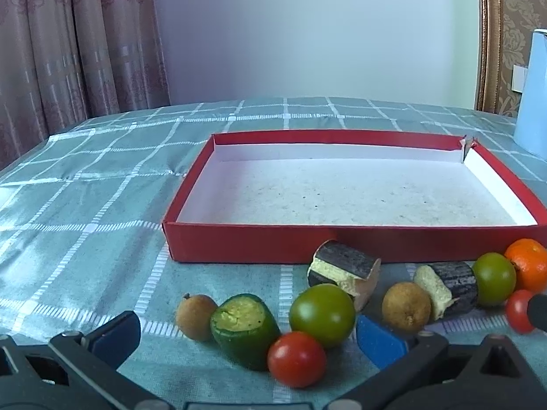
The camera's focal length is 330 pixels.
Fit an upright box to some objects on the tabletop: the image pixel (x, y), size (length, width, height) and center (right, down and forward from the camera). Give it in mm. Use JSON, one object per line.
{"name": "red tomato", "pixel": [296, 359], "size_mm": [27, 18, 25], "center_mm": [12, 75, 140]}
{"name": "cucumber piece", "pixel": [243, 327], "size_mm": [31, 28, 27], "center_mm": [-14, 67, 154]}

